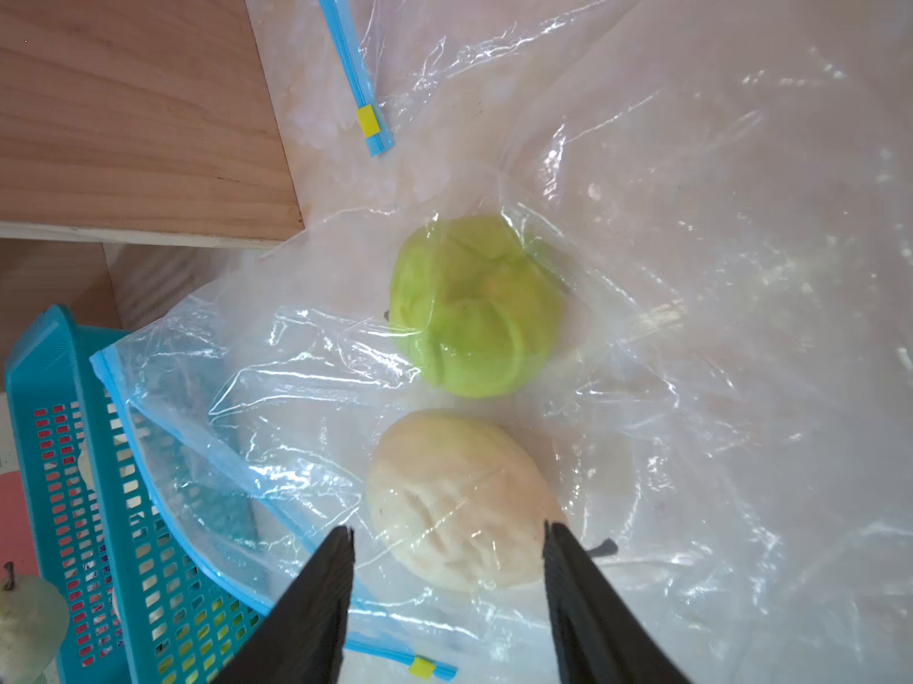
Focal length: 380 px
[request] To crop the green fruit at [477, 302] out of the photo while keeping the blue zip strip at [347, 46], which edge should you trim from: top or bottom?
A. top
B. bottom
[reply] B.
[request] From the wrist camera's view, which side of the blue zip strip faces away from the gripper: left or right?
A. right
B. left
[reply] B.
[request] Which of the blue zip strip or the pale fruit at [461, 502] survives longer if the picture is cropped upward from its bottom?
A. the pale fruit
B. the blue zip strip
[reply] B.
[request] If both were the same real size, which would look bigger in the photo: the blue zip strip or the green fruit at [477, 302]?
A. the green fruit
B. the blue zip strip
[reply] A.
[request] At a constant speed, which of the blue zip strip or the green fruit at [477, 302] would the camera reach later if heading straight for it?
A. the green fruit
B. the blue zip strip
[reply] B.
